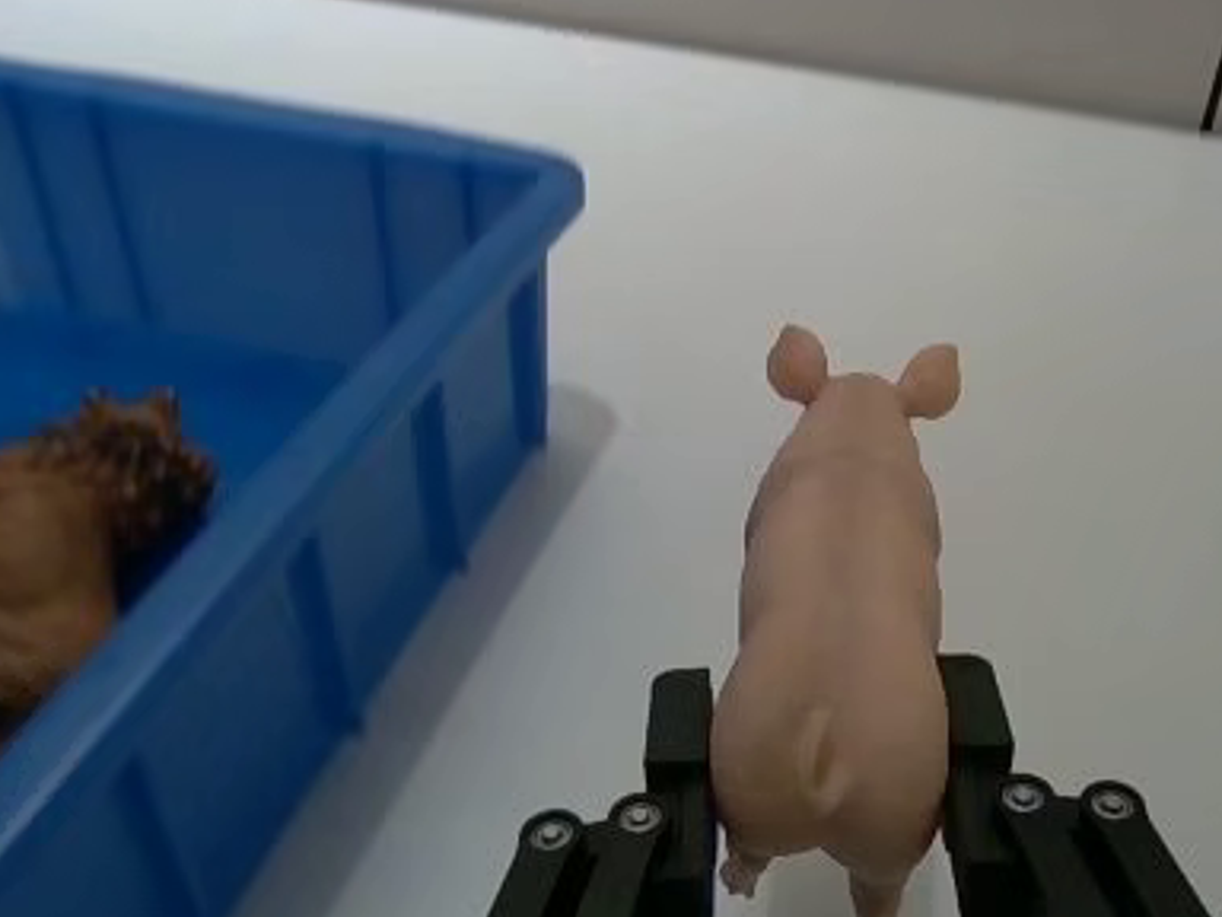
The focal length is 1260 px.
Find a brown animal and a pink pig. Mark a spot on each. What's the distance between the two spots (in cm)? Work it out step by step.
Brown animal: pixel (14, 558), depth ≈ 22.6 cm
Pink pig: pixel (838, 581), depth ≈ 16.5 cm
Difference across the image ≈ 14.8 cm
Depth difference = 22.6 - 16.5 = 6.1 cm
Straight-line distance = √(difference across the image² + depth difference²) = √(14.8² + 6.1²) = 16.0 cm
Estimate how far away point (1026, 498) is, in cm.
32.0
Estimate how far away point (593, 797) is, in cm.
23.6
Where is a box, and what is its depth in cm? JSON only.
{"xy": [377, 514], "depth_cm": 23.3}
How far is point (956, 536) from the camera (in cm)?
30.7
